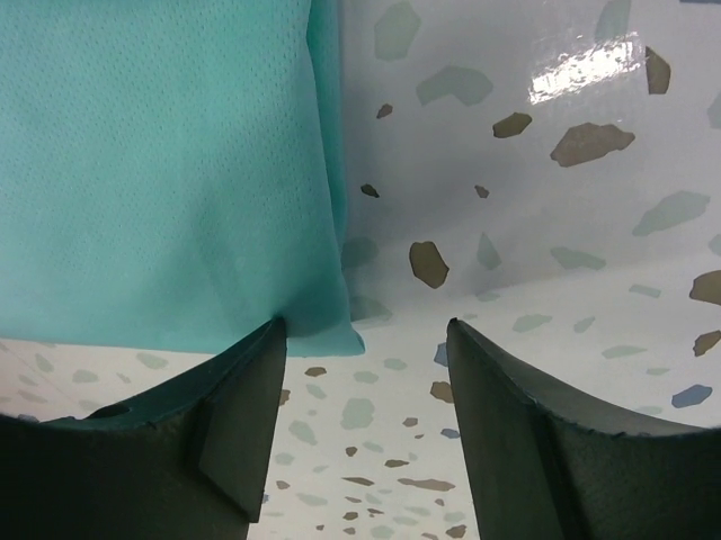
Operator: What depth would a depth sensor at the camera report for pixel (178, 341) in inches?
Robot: 6.8 inches
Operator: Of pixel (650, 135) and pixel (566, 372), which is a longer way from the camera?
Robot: pixel (566, 372)
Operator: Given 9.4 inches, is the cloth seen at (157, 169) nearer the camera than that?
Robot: yes
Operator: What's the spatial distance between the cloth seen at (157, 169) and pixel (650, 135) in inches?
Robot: 5.5 inches
